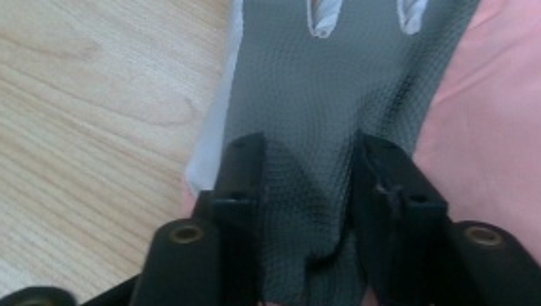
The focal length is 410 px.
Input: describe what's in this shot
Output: Black gripper fingers are over a grey textured fabric item with two white-edged slots or loops at the top, with pink material beside it and a light wood-grain surface on the left.
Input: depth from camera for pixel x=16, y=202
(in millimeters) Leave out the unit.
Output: 123
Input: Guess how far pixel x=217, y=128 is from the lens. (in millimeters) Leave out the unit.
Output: 93
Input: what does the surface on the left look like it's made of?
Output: wood or wood-look laminate
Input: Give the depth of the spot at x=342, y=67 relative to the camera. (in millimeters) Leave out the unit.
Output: 97
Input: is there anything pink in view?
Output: yes, on the right
